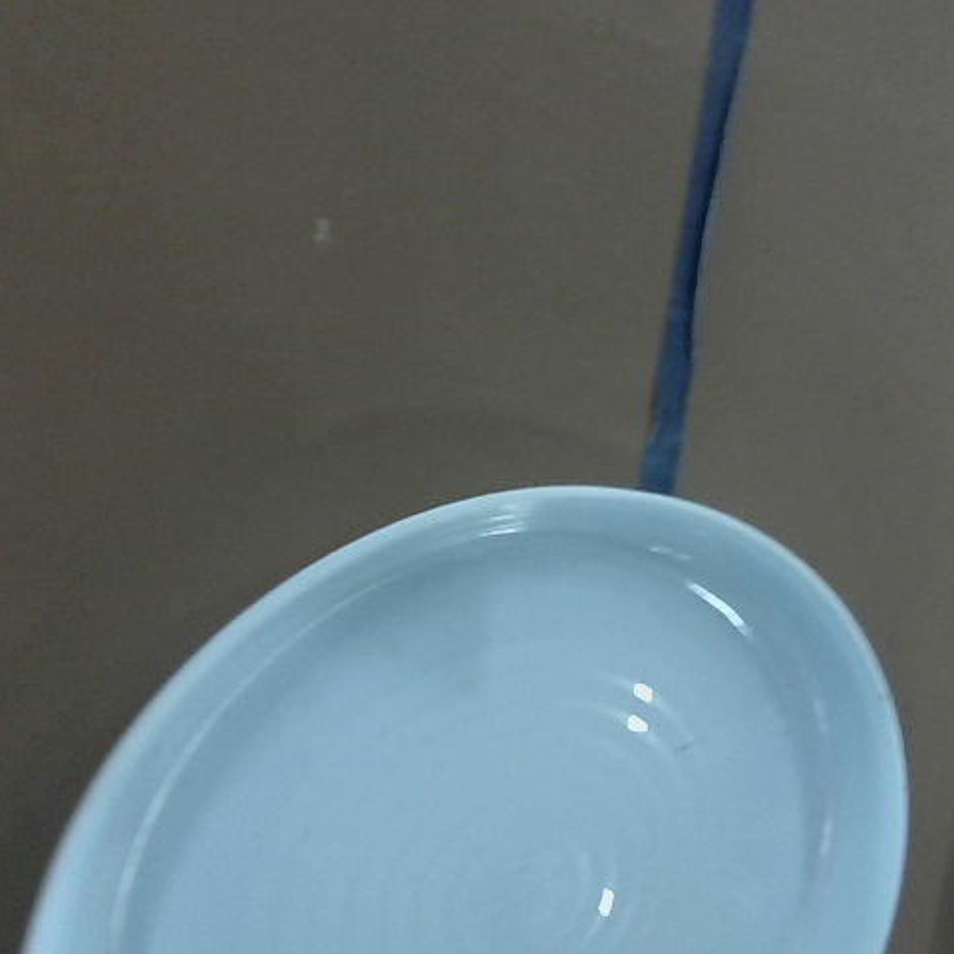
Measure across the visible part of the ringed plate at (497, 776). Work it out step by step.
Physical size ~ 16.5 cm
Edges: (138, 720), (897, 720)
Size in pixels = 897 - 138 = 759 px
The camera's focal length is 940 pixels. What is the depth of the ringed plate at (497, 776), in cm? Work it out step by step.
Depth = focal length * physical size / size in pixels = 940 * 16.5 / 759 = 20.4 cm
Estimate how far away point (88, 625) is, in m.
0.17
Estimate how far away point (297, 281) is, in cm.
17.7
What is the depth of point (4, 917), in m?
0.17
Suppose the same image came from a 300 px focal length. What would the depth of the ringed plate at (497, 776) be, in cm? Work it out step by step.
Depth = focal length * physical size / size in pixels = 300 * 16.5 / 759 = 6.5 cm
